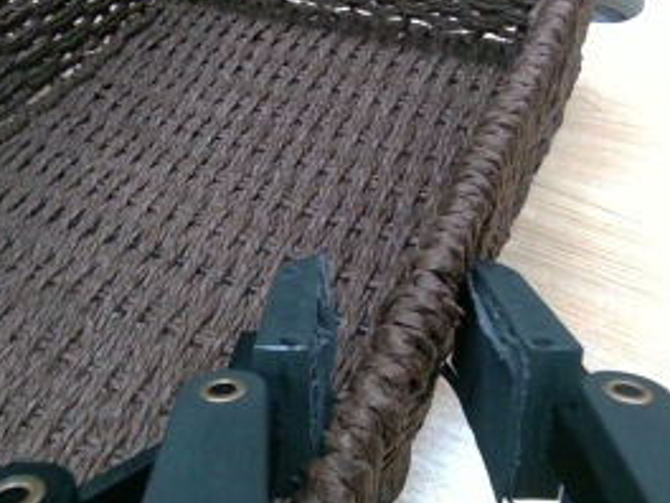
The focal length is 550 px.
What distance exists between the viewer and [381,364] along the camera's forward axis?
8.2cm

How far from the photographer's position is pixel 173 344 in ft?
0.64

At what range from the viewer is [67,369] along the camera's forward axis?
0.19m

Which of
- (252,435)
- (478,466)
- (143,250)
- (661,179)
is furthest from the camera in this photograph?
(661,179)

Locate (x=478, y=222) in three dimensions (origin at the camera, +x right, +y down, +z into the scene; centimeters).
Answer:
(2.6, -0.5, 10.1)

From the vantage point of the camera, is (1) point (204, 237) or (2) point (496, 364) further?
(1) point (204, 237)

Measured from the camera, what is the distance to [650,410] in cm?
6.3

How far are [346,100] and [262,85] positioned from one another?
4.4cm

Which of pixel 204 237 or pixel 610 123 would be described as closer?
pixel 204 237

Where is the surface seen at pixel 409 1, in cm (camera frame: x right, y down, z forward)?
(3.9, -12.8, 28.4)

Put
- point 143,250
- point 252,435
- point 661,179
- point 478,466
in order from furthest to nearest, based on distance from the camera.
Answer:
point 661,179 → point 143,250 → point 478,466 → point 252,435

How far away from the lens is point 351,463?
73mm

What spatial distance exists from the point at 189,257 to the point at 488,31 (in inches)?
7.17

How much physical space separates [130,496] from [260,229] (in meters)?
0.16

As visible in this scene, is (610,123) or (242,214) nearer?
(242,214)

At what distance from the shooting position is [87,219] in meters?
0.23

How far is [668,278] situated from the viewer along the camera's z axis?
0.21 meters

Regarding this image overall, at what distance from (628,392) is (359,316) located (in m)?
0.13

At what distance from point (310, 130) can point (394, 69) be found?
5.6 centimetres

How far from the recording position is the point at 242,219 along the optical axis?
8.88 inches

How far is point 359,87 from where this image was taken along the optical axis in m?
0.27

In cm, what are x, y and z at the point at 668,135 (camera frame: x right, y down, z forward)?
(15.9, -5.5, 25.8)
